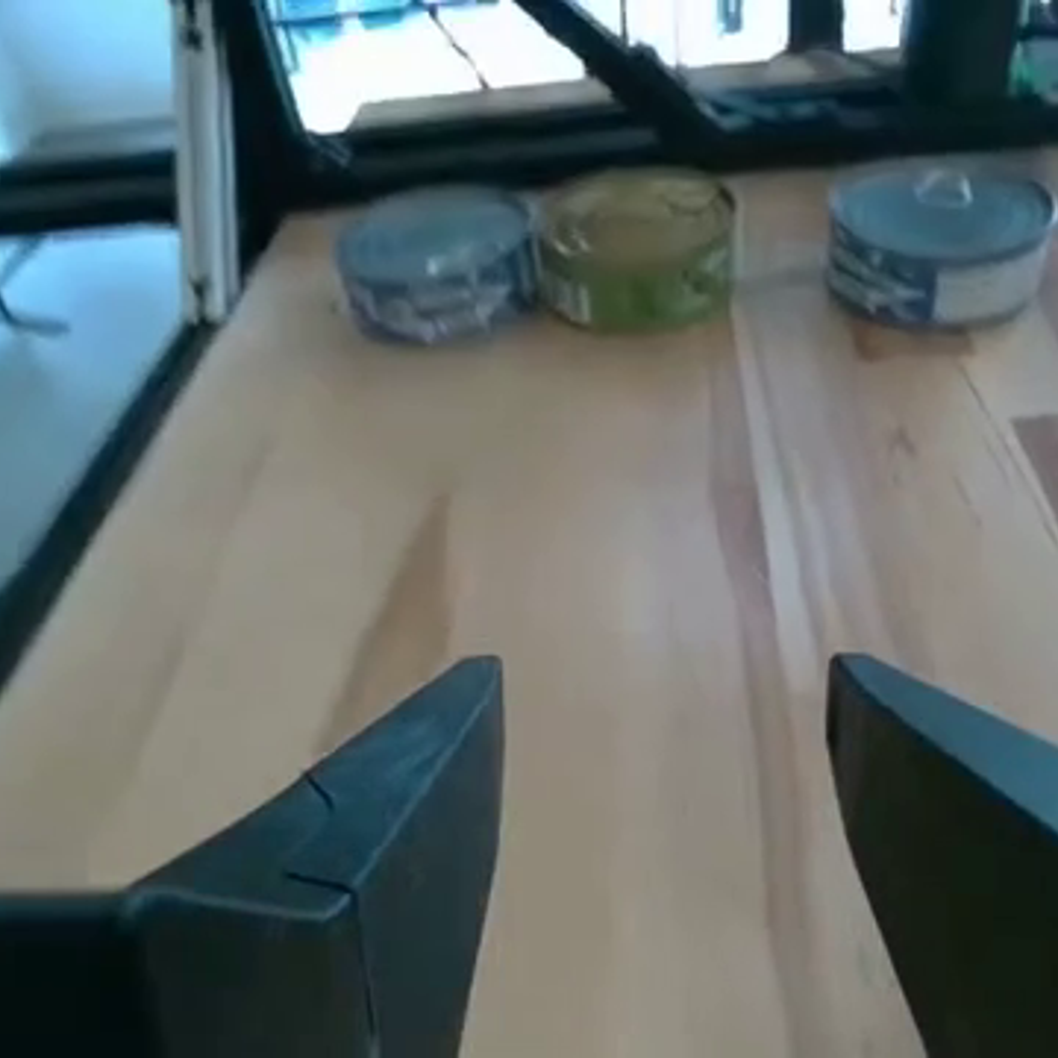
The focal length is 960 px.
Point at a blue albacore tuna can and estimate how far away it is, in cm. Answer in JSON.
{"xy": [938, 230], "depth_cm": 36.4}
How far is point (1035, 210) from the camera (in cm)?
36.6
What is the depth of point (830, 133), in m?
0.48
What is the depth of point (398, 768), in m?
0.07
